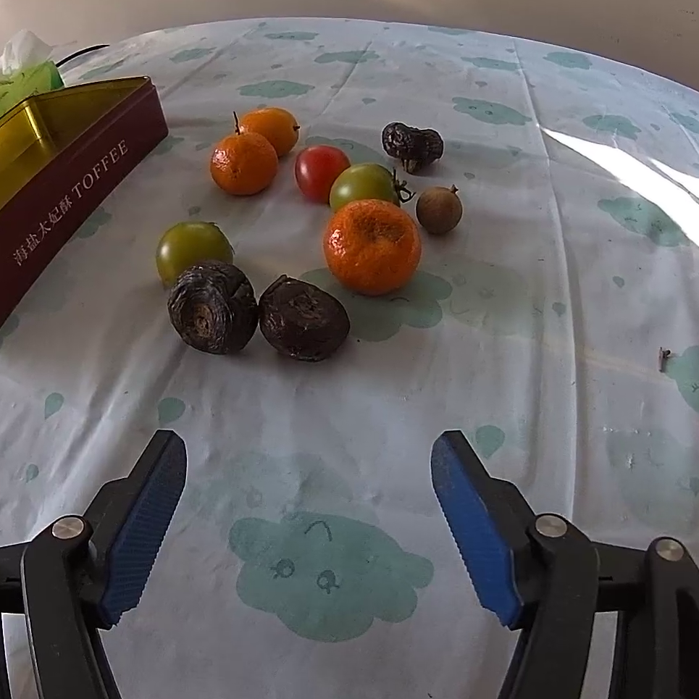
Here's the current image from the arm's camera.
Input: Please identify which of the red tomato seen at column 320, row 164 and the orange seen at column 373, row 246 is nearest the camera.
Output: the orange
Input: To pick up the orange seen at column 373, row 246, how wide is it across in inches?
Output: 1.6 inches
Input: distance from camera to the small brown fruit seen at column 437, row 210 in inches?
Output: 8.3 inches
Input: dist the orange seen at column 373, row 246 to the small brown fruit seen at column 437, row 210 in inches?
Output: 2.1 inches
